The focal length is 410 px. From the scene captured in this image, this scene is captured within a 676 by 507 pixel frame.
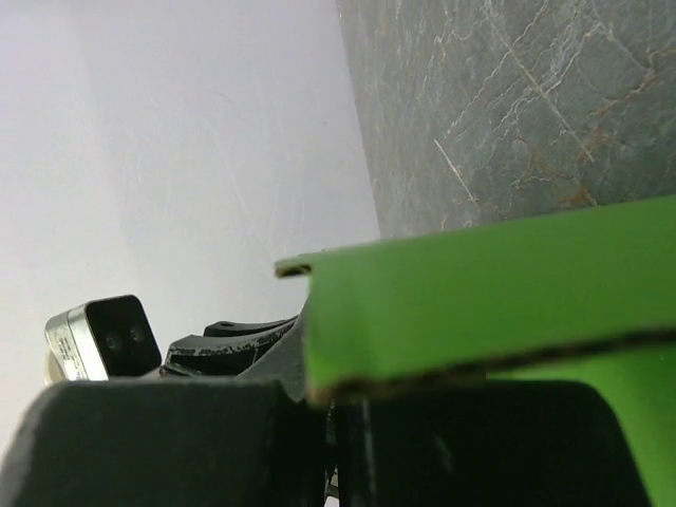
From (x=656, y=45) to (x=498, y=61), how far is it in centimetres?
7.2

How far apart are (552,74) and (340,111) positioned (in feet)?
1.822

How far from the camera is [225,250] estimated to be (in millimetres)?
672

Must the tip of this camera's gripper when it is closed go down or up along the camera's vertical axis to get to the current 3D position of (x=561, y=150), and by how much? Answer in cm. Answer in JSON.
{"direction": "up", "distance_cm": 5.0}

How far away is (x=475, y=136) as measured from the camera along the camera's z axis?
18.6 cm

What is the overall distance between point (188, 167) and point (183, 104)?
0.097 m

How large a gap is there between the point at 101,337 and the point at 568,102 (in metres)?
0.211

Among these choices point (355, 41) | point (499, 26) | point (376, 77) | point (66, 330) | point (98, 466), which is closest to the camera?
point (98, 466)

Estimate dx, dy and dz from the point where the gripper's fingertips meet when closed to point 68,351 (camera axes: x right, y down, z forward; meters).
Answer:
(-0.125, 0.028, 0.044)

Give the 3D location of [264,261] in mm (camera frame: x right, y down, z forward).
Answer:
(-117, 12, 676)

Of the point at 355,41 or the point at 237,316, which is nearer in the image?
the point at 355,41

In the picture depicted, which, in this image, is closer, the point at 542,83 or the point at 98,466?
the point at 98,466

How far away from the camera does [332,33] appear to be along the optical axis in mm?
631

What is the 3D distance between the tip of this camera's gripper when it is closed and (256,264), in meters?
0.542

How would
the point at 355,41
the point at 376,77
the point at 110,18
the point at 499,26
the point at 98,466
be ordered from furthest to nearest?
the point at 110,18, the point at 355,41, the point at 376,77, the point at 499,26, the point at 98,466

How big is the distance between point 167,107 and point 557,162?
2.108 feet

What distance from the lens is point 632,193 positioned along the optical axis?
0.099 metres

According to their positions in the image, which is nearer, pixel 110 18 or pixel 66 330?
pixel 66 330

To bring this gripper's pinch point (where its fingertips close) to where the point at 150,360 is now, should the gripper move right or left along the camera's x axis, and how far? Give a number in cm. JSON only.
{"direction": "left", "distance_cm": 9.7}

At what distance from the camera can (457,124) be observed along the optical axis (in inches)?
8.07

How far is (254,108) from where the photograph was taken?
0.644 metres

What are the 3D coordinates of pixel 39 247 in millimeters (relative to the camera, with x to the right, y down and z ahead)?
(-482, -10, 663)

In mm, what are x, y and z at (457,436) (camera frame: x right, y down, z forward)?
(9, 14, 31)

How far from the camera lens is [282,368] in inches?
3.34

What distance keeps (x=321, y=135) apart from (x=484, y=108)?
503 mm

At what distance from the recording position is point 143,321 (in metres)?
0.225

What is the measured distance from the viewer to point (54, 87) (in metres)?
0.631
